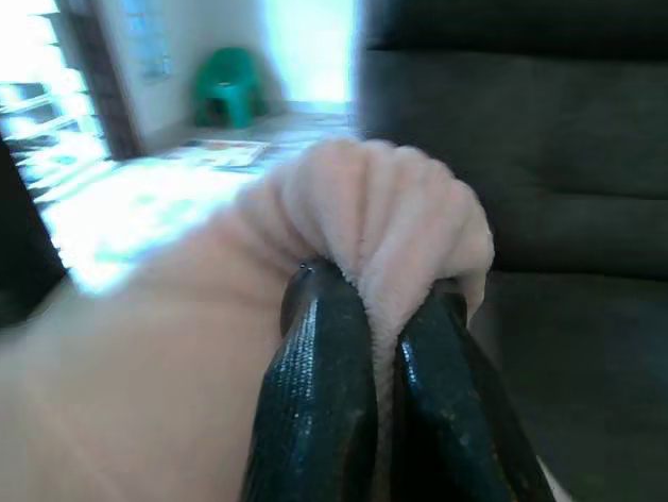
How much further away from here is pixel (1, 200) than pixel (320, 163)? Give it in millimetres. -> 713 mm
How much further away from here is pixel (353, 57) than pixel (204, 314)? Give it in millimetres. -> 603 mm
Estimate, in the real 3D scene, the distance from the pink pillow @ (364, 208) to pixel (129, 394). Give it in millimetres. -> 67 mm
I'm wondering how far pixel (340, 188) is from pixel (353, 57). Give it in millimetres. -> 700 mm
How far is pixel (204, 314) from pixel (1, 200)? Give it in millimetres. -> 923 mm
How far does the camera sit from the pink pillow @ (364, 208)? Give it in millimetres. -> 84 mm
